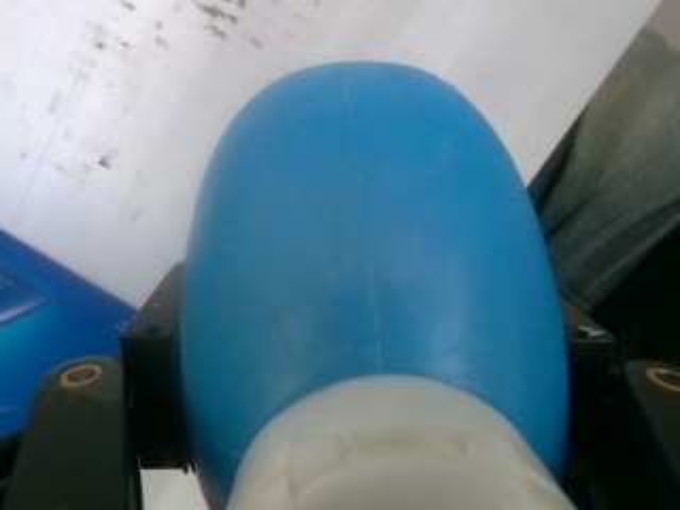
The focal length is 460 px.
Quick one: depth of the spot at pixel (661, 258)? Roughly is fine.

41 centimeters

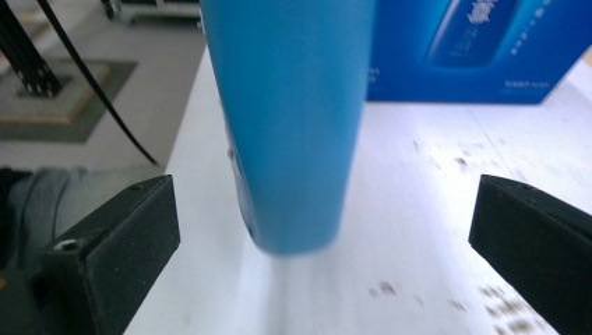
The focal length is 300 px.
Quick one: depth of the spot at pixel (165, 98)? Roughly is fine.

138 centimeters

